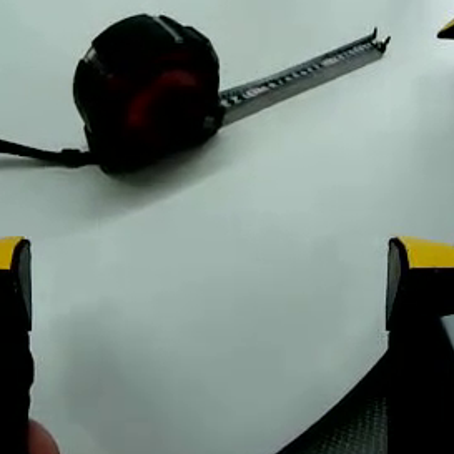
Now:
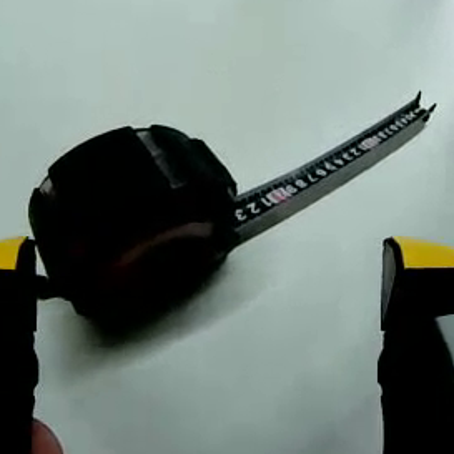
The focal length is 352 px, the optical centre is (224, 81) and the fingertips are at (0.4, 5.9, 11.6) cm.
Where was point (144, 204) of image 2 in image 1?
[155, 52]
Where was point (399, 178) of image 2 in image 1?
[358, 90]
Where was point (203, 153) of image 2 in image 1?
[196, 32]
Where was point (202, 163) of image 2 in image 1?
[195, 35]
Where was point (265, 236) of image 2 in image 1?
[245, 121]
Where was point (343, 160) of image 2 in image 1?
[307, 72]
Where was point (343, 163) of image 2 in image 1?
[307, 74]
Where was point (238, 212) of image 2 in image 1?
[223, 101]
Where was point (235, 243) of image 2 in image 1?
[221, 121]
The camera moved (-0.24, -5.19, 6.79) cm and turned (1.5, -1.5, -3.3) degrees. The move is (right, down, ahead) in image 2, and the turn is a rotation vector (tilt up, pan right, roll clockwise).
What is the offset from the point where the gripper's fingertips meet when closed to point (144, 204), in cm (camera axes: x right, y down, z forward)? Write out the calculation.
Match in image 1: (155, 52)
Lens distortion: large, but it has little effect on this depth
Without the rotation = (155, 52) rotated by (-1.5, 1.5, 3.3) degrees = (166, 58)
Disparity in y = 58 - 204 = -146 px
Pixels from centre = 58 - 81 = -23 px
Depth = (focal length * move down - pixels from centre * move ahead) / disparity = (352 * (-5.19) - (-23) * 6.79) / (-146) = (-1826.88 - (-156.17)) / (-146) = -1670.71 / (-146) = 11.4 cm
Right of the camera ~ -2.7 cm
Down from the camera ~ 4.2 cm
From the fingertips = (right, down, depth) - fingertips = (-2.7, 4.2, 11.4) - (0.4, 5.9, 11.6) = (-3.1, -1.7, -0.2) cm
Would the fingertips close on that exact spot? maybe
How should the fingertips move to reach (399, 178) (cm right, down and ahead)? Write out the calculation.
Match in image 1: (358, 90)
Lens distortion: too large to triangulate
Depth by eye ~ 24.5 cm
Right of the camera ~ 13.8 cm
Down from the camera ~ 7.7 cm
From the fingertips = (right, down, depth) - fingertips = (13.8, 7.7, 24.5) - (0.4, 5.9, 11.6) = (13.4, 1.8, 12.9) cm
Would the fingertips close on that exact spot? no
